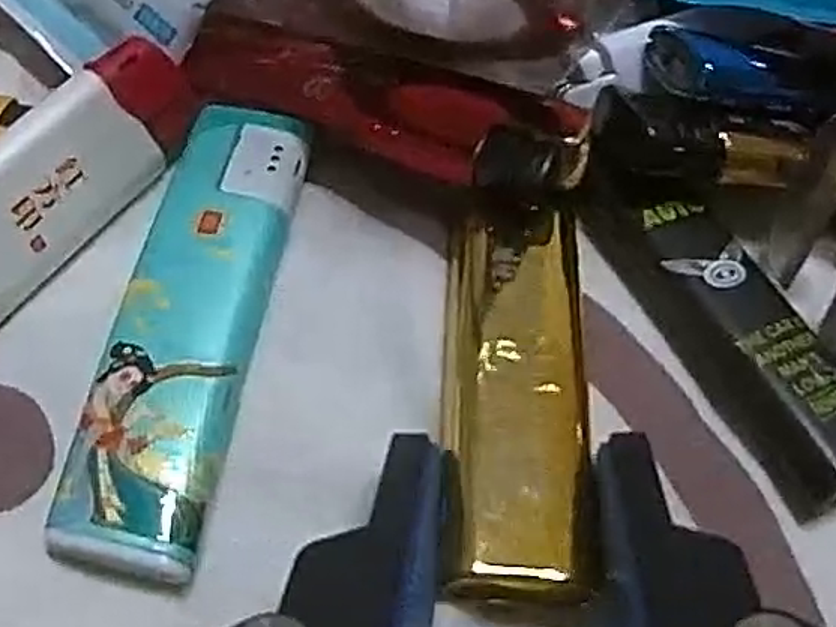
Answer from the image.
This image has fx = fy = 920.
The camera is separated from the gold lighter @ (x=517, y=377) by 13.1 centimeters.
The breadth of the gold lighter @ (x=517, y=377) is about 2.0 centimeters.
